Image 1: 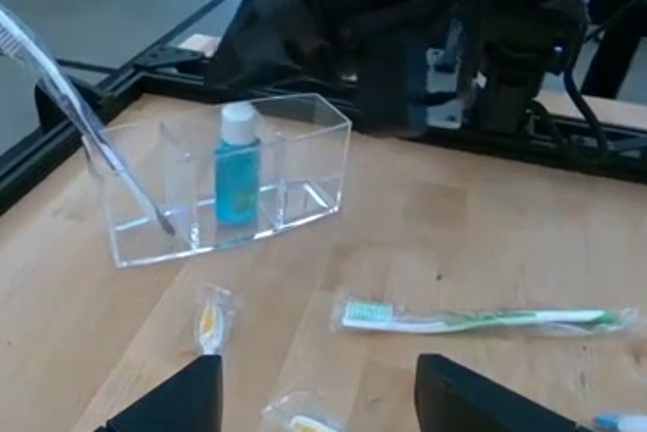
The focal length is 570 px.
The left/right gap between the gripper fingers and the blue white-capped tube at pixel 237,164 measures 2.9cm left.
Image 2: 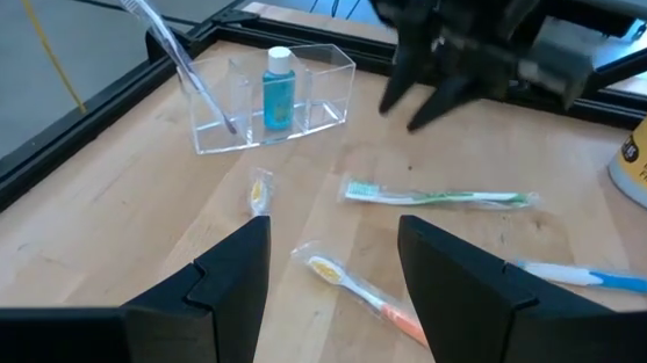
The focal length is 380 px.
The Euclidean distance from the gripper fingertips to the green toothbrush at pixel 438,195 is 29.4cm.
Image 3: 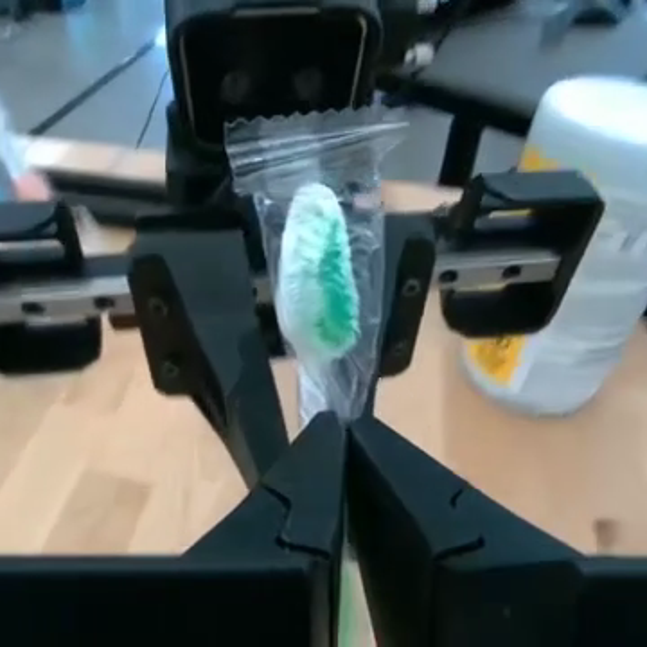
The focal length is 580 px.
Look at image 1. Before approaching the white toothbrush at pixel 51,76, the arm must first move 14.3cm left and 5.1cm up.
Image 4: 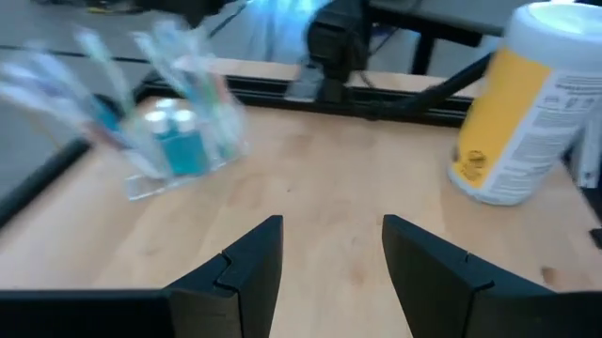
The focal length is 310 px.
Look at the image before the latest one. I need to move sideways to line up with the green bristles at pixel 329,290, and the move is 0.2cm left.
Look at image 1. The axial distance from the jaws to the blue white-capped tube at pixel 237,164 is 30.1cm.
